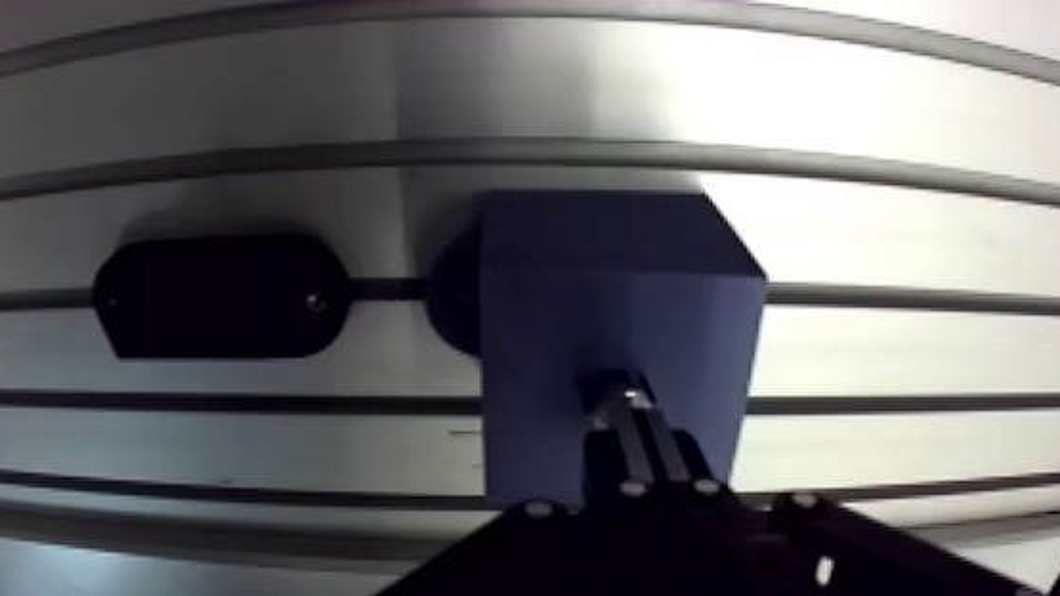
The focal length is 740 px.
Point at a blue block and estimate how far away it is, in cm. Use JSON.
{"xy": [619, 270], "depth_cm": 18.3}
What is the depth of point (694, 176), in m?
0.236
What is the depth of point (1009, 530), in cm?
31.7
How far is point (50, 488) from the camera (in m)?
0.318
